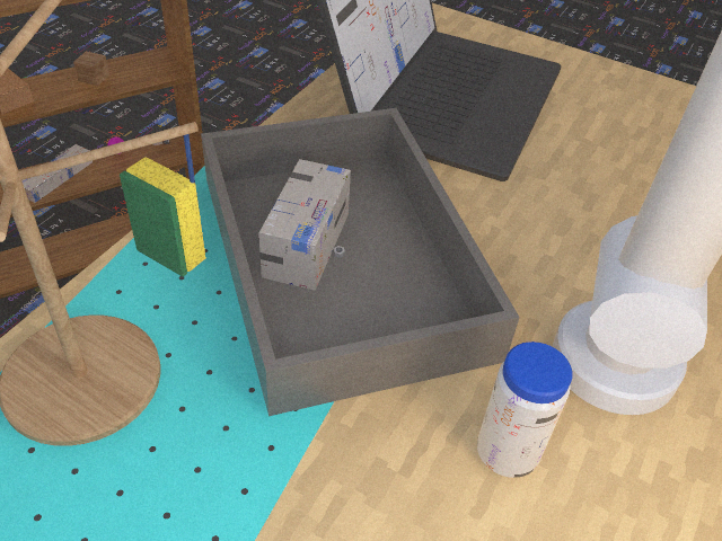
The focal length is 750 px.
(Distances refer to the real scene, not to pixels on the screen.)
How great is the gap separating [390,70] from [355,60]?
112mm

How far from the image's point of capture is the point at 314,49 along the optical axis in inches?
109.82

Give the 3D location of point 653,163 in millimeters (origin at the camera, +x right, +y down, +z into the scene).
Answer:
(420, -153, 1077)

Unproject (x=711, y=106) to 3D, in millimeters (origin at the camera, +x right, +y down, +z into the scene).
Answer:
(262, -123, 562)

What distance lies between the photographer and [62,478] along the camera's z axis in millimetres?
691

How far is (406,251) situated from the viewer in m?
0.918

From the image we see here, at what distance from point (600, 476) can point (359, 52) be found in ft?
2.114

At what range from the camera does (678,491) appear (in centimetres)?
71.7

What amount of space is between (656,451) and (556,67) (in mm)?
702

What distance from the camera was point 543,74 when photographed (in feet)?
3.960

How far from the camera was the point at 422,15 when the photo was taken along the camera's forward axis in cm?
122.9

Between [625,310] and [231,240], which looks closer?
[625,310]

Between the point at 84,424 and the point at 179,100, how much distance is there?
4.354 feet

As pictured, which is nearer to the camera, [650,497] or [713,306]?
[650,497]

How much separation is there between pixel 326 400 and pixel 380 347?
0.285 feet

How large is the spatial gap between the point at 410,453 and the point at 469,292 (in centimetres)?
20.5

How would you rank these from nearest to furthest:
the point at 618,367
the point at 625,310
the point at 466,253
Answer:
the point at 625,310 → the point at 618,367 → the point at 466,253

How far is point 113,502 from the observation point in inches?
26.67

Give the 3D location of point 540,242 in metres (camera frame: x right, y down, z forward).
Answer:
(0.227, -0.035, 0.949)

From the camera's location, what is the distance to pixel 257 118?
2.463m

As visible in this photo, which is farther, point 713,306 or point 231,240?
point 713,306

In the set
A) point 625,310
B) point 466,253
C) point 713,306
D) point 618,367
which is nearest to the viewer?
point 625,310

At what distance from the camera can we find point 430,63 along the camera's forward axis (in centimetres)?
121.2
